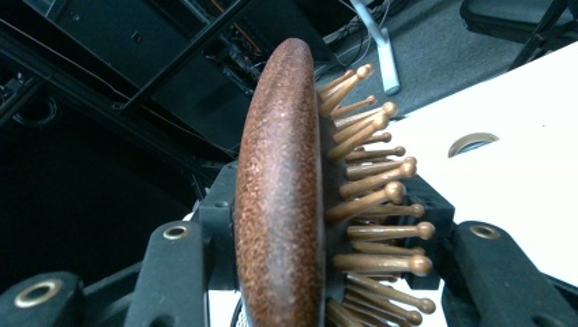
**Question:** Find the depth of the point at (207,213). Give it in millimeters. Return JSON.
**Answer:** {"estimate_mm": 72}

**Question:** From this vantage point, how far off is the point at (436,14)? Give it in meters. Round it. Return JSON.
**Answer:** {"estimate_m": 1.36}

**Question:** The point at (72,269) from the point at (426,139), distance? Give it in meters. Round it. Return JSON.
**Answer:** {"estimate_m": 1.26}

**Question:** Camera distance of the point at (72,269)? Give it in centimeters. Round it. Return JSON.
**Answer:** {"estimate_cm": 107}

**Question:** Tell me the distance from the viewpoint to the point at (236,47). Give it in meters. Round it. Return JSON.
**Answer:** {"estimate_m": 1.79}

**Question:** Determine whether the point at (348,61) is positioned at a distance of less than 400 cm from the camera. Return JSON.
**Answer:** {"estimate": true}

